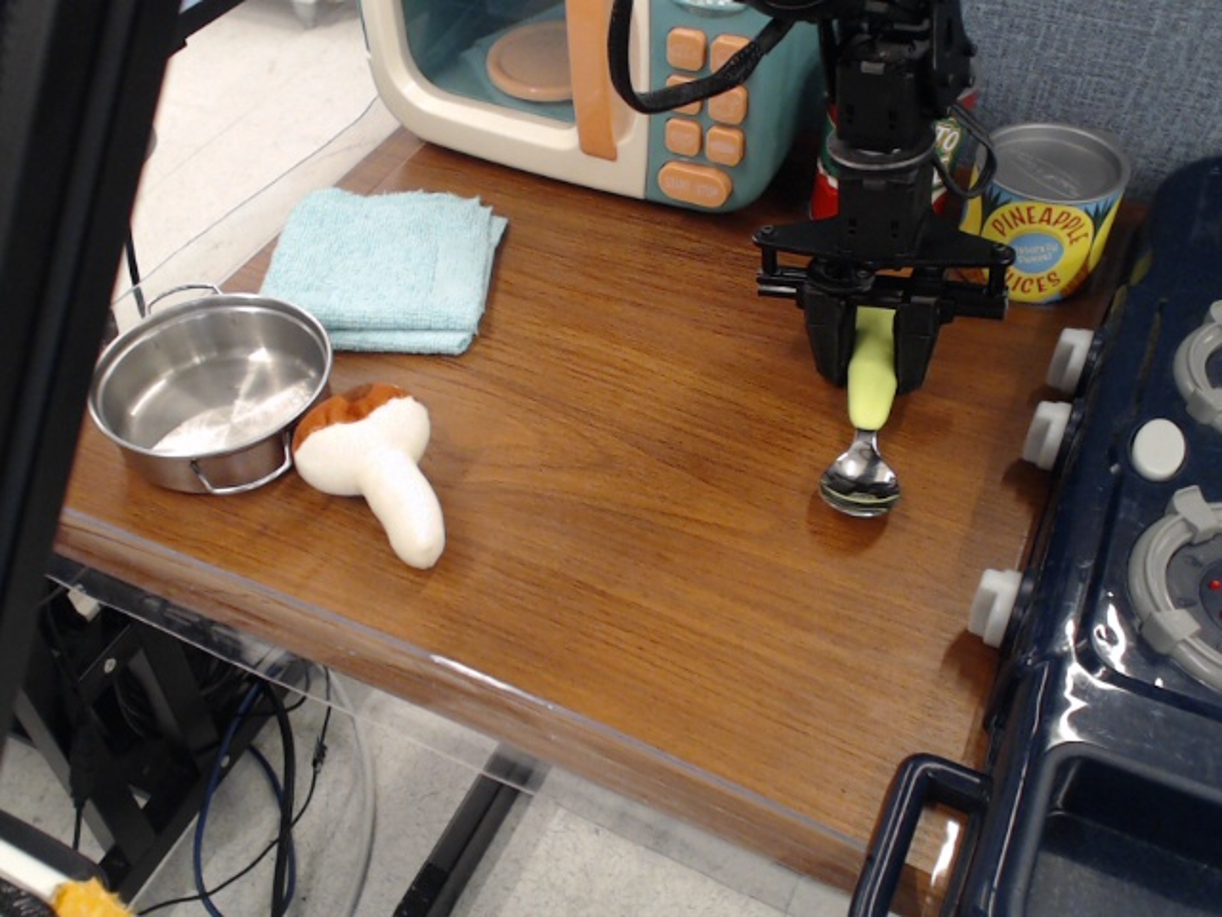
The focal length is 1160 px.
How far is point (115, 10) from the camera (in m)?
0.144
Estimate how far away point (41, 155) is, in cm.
14.3
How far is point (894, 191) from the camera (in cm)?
43.4
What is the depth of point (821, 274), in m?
0.477
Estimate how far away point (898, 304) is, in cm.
47.5
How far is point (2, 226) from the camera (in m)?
0.142
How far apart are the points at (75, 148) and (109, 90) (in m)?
0.009
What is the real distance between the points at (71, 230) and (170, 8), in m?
0.032
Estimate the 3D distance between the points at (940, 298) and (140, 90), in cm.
36.2
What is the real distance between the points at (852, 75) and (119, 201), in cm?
31.3
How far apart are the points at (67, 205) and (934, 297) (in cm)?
36.9
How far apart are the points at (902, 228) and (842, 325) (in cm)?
6.3
